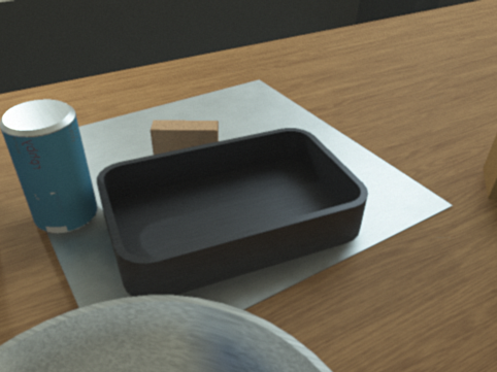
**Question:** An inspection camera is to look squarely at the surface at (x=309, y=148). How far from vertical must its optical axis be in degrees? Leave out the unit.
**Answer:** 90

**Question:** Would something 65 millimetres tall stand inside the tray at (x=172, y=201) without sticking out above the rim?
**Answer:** no

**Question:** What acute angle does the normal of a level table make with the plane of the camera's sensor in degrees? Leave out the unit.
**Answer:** 37

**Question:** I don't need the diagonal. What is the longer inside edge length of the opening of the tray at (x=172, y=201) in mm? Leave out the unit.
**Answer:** 236

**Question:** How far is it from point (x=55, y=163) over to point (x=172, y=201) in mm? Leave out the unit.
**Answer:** 132

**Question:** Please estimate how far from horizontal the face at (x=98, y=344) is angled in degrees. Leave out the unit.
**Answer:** 56

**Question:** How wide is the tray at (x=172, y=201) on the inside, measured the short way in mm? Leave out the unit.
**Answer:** 144

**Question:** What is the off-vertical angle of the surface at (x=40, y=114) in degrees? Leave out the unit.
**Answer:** 90

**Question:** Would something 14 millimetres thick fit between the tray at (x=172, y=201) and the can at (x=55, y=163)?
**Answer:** no

